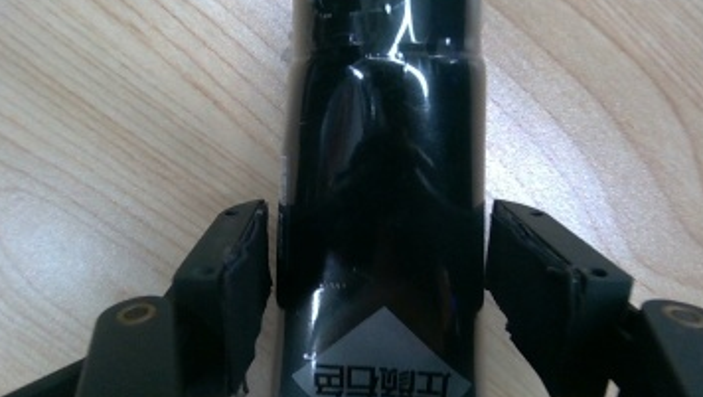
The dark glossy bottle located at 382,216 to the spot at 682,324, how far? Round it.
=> Approximately 5 cm.
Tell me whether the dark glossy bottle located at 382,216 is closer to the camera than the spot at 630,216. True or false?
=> True.
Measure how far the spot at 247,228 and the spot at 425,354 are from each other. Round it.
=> Approximately 4 cm.
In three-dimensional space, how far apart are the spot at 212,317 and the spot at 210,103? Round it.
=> Approximately 6 cm.
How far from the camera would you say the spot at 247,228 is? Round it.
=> Approximately 8 cm.
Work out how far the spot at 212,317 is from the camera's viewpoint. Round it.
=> Approximately 7 cm.
